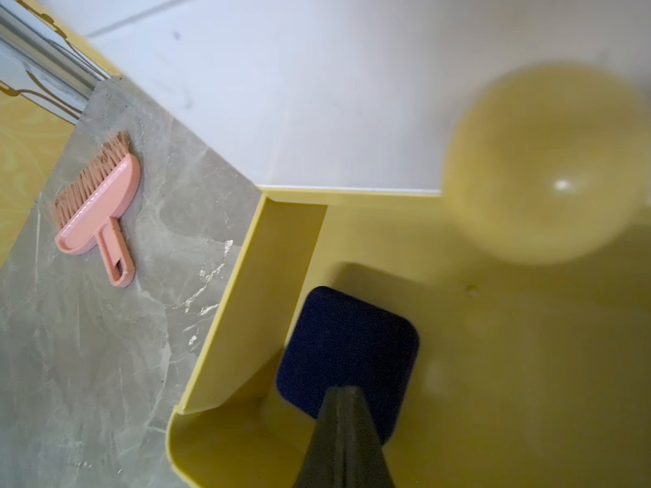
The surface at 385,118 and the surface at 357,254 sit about 10.8 cm from each other.
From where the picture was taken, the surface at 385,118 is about 5.9 cm away.
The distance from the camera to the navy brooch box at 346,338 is 12.7 cm.
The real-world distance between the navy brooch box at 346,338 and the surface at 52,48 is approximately 61.2 cm.
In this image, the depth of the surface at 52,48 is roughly 43.8 cm.
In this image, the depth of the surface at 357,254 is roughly 16.3 cm.
